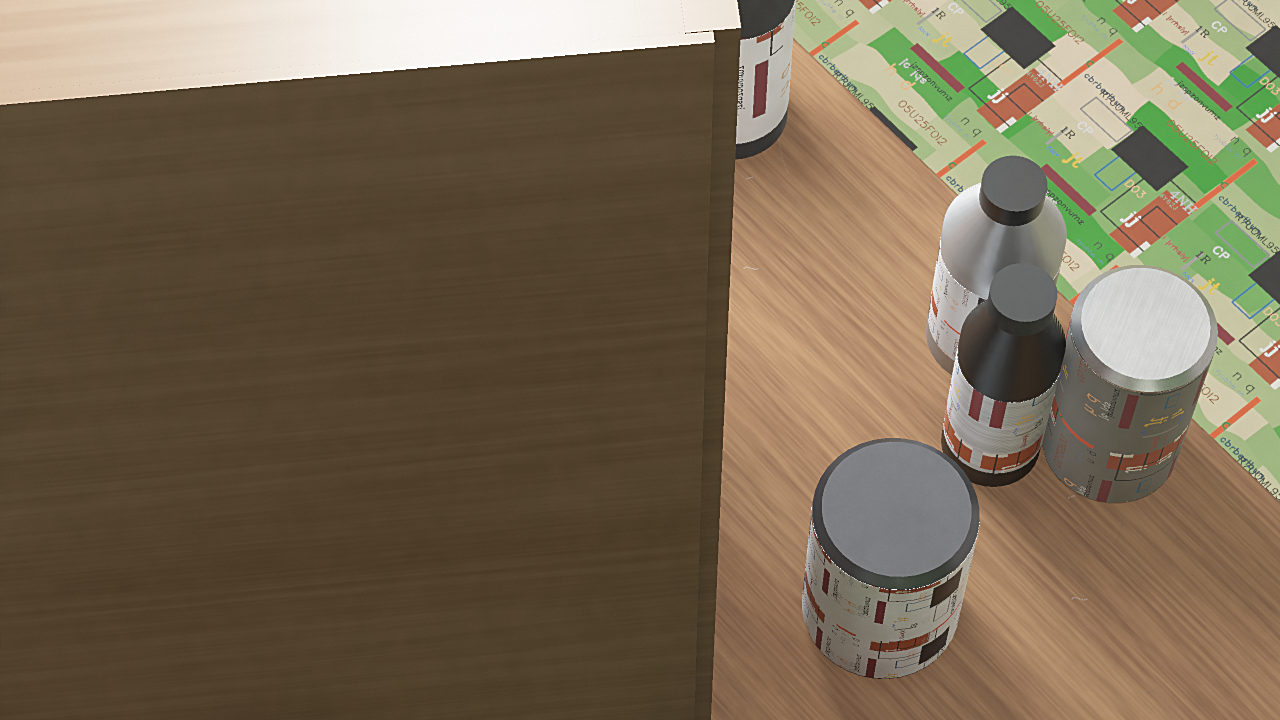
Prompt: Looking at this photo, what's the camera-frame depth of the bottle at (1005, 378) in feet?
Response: roughly 4.3 ft

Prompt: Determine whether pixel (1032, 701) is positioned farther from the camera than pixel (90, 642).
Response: yes

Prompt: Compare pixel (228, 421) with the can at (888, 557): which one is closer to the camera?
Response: pixel (228, 421)

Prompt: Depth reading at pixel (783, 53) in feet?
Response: roughly 4.7 ft

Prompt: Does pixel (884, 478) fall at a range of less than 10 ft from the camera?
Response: yes

